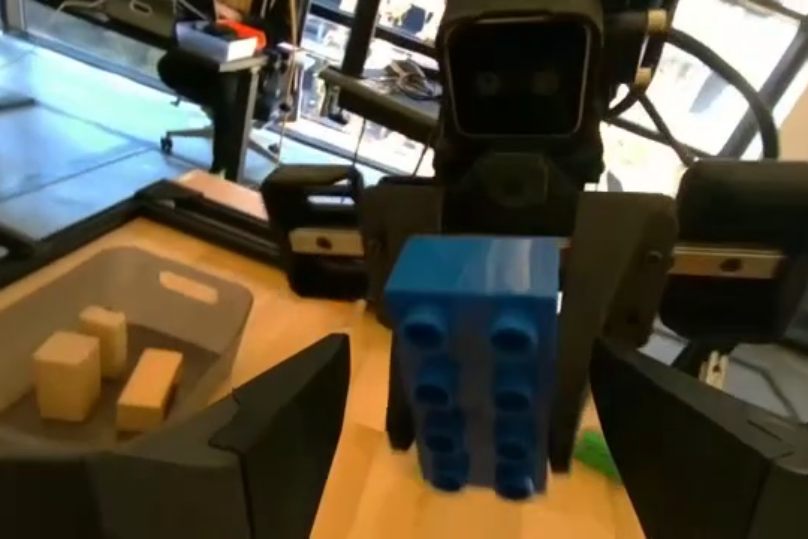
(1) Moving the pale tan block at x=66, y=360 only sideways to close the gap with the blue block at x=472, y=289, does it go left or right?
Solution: right
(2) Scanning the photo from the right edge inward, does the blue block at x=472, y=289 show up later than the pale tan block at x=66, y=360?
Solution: no
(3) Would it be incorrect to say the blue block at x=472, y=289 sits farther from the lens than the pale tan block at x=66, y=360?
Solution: yes
